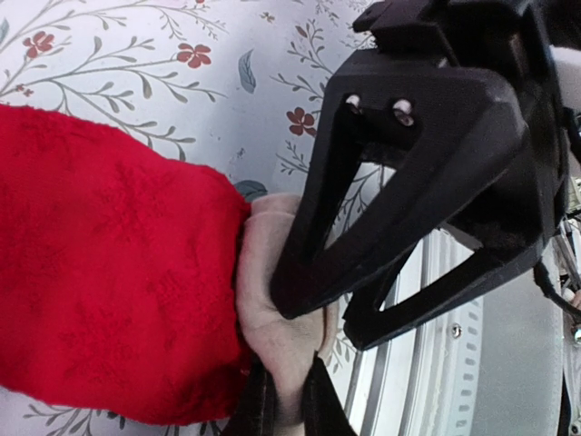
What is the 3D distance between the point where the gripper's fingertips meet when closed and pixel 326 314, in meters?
0.023

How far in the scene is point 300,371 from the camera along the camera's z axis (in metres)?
0.078

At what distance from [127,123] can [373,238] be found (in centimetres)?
9.6

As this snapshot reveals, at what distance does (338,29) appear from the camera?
8.21 inches

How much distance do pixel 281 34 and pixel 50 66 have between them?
131 millimetres

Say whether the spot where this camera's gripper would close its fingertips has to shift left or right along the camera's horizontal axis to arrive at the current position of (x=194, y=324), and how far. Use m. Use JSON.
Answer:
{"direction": "left", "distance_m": 0.027}

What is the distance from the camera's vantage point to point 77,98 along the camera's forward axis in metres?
0.093

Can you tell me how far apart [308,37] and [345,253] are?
16.6cm

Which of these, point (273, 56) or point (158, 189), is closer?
point (158, 189)

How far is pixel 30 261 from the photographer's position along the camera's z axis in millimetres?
63

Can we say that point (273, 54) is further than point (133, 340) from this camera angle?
Yes

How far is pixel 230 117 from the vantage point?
12.9cm

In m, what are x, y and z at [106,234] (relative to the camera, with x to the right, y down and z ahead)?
(-0.050, 0.006, 0.076)

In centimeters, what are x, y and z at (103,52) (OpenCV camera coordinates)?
(-7.8, -6.9, 10.4)

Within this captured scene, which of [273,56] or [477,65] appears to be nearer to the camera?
[477,65]

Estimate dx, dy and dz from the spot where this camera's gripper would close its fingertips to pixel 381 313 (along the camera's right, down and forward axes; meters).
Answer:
(0.033, -0.016, 0.011)

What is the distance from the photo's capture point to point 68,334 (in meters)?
0.065

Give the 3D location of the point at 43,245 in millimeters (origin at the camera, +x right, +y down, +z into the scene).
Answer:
(-67, 9, 66)

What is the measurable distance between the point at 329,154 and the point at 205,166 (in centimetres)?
3.9

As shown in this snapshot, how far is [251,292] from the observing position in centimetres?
9.1

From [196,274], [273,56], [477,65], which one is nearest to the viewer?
[477,65]

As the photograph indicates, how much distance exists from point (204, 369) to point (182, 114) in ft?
0.311

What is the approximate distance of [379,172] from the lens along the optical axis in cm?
17.5

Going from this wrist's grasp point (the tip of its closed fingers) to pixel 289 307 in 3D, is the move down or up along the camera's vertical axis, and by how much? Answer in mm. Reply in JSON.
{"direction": "up", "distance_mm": 26}

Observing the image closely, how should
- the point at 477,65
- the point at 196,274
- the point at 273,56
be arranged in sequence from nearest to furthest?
the point at 477,65 → the point at 196,274 → the point at 273,56

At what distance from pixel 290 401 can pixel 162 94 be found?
118mm

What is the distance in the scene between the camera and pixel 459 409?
0.155 meters
